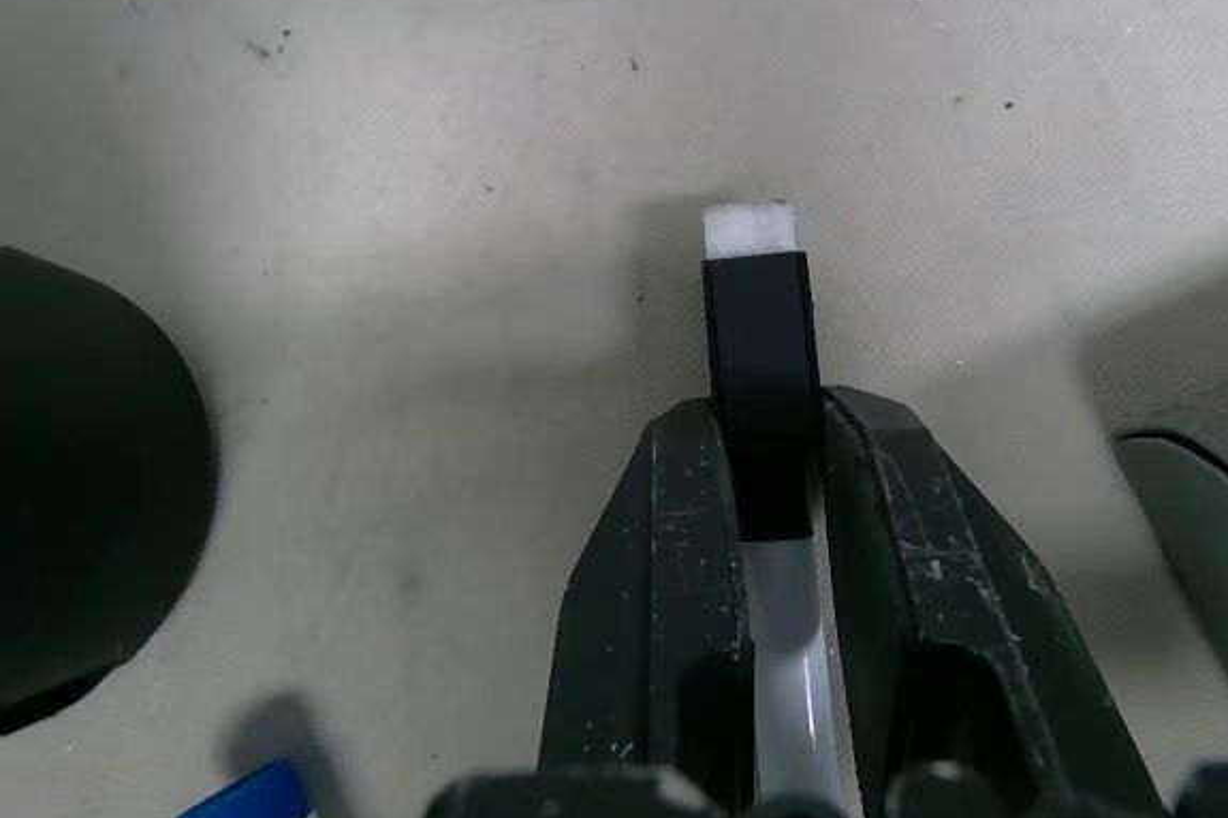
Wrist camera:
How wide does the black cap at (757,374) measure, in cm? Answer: 1.2 cm.
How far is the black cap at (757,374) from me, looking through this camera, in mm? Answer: 94 mm.
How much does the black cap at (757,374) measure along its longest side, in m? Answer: 0.032 m.
